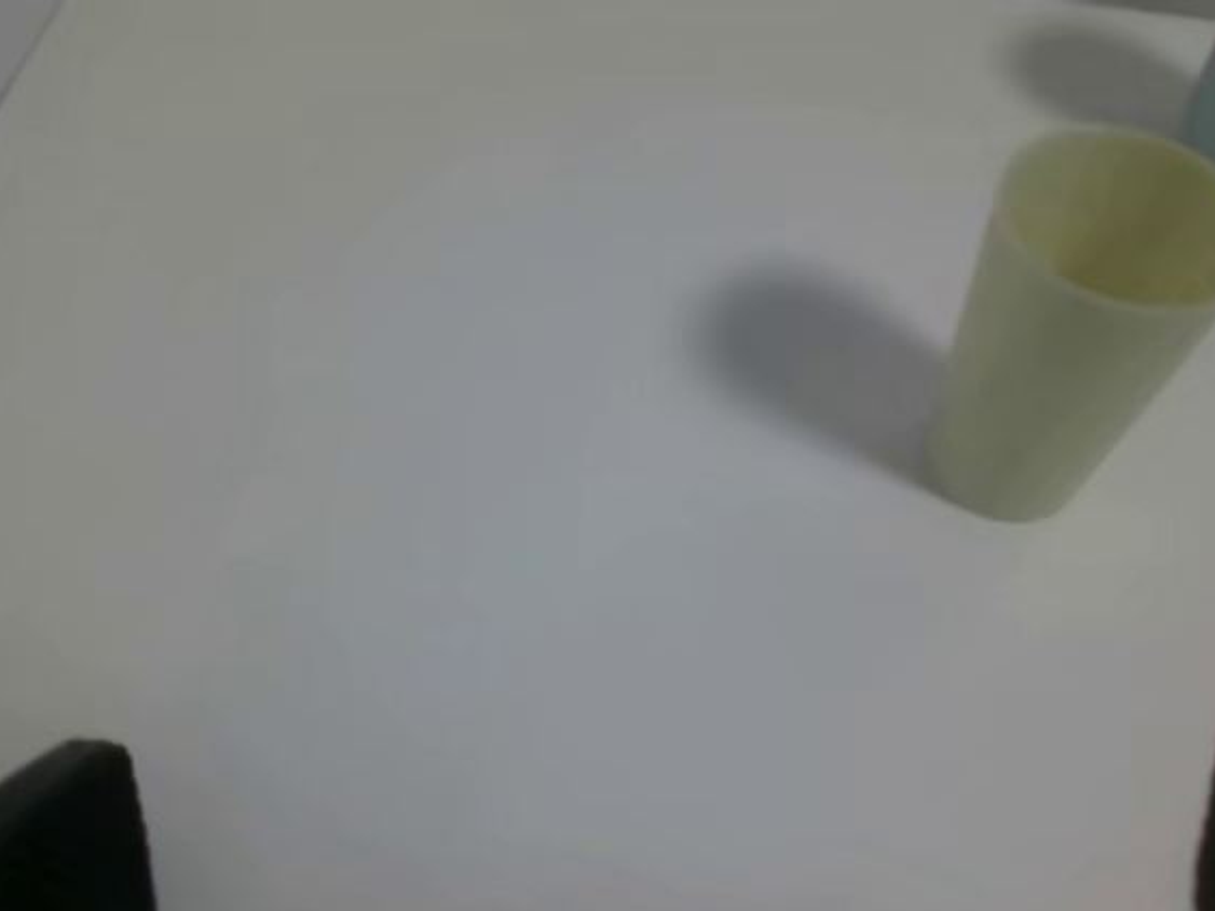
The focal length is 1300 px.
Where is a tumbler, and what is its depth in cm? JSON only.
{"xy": [1080, 322], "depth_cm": 30.8}
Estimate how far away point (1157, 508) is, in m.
0.398
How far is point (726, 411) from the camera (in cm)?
41.1
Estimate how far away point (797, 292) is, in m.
0.448
